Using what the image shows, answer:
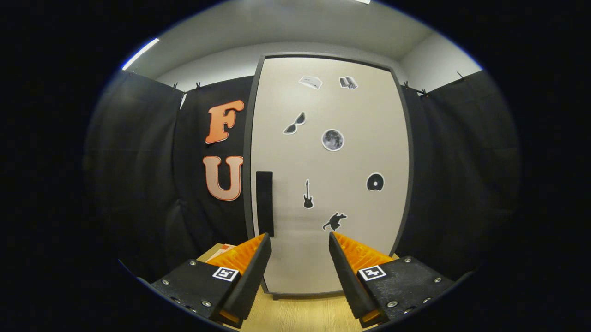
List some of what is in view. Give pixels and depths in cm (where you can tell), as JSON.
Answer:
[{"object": "black cloth wall", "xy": [138, 161]}, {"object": "tall black handle", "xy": [264, 203], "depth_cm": 28.1}, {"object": "wooden worktop", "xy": [300, 316]}, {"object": "square black-and-white marker", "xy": [372, 272], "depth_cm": 6.0}, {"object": "moon", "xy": [333, 139], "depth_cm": 29.1}, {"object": "disc", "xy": [375, 182], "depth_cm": 29.8}]

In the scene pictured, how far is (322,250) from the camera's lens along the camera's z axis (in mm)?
297

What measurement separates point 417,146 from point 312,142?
0.87 m

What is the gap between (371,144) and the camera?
29.5cm

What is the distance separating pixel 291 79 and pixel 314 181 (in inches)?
10.61

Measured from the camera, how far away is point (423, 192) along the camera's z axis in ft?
2.34

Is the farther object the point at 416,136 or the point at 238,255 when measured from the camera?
the point at 416,136

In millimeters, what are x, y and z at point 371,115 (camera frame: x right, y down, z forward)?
(163, -149, 294)

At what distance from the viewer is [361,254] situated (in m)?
0.09

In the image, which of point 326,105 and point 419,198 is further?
point 419,198

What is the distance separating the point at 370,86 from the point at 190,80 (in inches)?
56.75

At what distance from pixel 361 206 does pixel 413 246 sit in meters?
0.92

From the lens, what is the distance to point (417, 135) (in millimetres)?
745

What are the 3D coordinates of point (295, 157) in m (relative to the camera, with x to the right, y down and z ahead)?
(-0.009, -0.032, 0.288)

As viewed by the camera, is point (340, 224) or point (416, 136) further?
point (416, 136)

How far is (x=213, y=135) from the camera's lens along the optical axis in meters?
0.75

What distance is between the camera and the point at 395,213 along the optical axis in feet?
0.99

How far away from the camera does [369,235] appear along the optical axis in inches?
11.85
